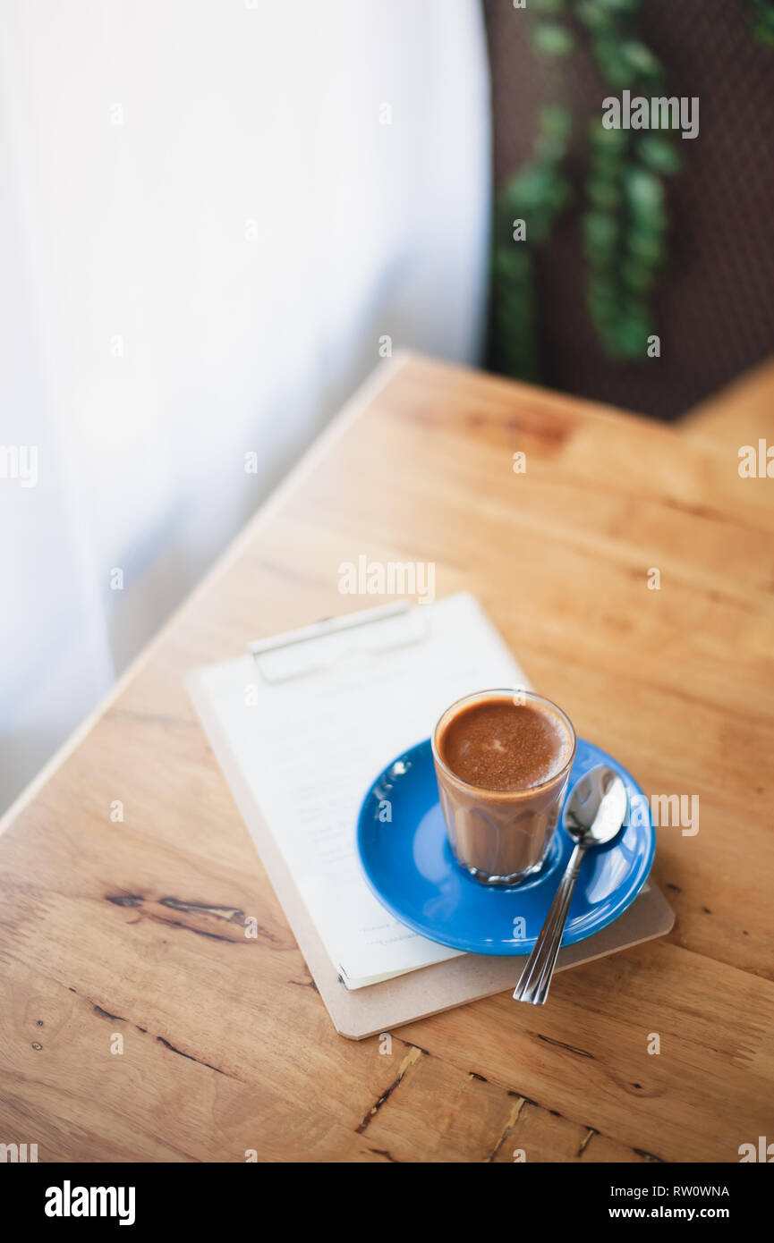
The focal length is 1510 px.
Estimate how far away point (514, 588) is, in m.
0.895
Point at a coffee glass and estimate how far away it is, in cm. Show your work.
Location: (504, 812)
Endpoints: (494, 883), (516, 690)
Span in the image = √((516 - 494)² + (883 - 690)²) = 194 px
Actual span ≈ 9.3 cm
Depth = focal length · actual span / span in the image = 1510 · 9.3 / 194 = 72.4 cm
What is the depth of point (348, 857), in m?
0.753
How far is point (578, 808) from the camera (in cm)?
75.2
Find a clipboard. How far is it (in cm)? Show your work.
Location: (286, 886)
Endpoints: (253, 644), (477, 998)
Span in the image = √((477 - 253)² + (998 - 644)²) = 419 px
Actual span ≈ 20.2 cm
Depth = focal length · actual span / span in the image = 1510 · 20.2 / 419 = 72.8 cm
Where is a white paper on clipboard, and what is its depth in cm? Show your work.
Location: (343, 746)
Endpoints: (346, 985), (369, 612)
Span in the image = √((369 - 346)² + (985 - 612)²) = 374 px
Actual span ≈ 20.3 cm
Depth = focal length · actual span / span in the image = 1510 · 20.3 / 374 = 82.0 cm
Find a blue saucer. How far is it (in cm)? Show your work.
Location: (469, 902)
Endpoints: (357, 848), (643, 883)
Span in the image = √((643 - 357)² + (883 - 848)²) = 288 px
Actual span ≈ 14.0 cm
Depth = focal length · actual span / span in the image = 1510 · 14.0 / 288 = 73.4 cm
